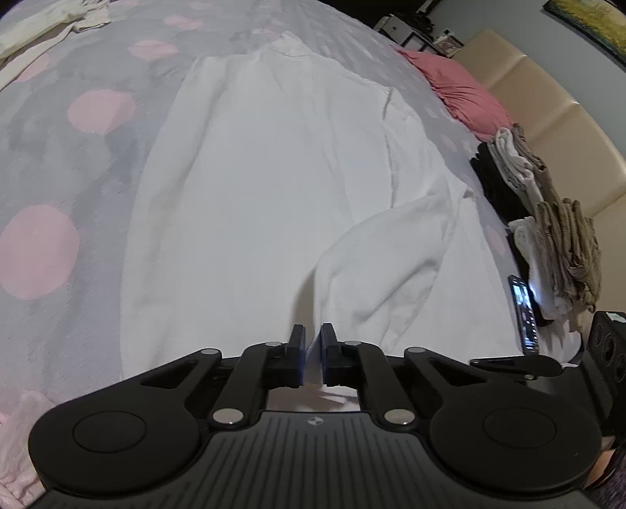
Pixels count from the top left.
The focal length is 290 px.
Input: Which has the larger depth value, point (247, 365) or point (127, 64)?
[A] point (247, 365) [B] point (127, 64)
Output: B
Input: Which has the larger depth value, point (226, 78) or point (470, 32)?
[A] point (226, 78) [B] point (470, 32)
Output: B
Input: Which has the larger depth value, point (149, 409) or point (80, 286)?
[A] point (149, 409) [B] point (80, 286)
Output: B
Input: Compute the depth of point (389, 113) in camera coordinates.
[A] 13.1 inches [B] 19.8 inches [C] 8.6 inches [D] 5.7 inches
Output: B
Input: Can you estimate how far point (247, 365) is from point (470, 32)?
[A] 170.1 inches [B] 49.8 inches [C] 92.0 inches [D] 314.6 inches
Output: C
